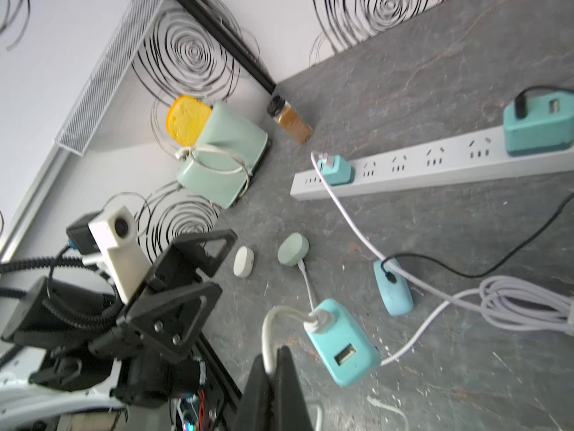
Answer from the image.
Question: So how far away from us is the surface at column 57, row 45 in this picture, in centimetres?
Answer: 50.6

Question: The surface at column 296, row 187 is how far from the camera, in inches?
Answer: 19.5

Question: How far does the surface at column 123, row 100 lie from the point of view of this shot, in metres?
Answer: 0.609

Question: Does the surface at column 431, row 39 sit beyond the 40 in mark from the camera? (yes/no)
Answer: no

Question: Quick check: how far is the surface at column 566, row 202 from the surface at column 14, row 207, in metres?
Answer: 0.898

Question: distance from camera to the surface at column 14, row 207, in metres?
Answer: 0.503

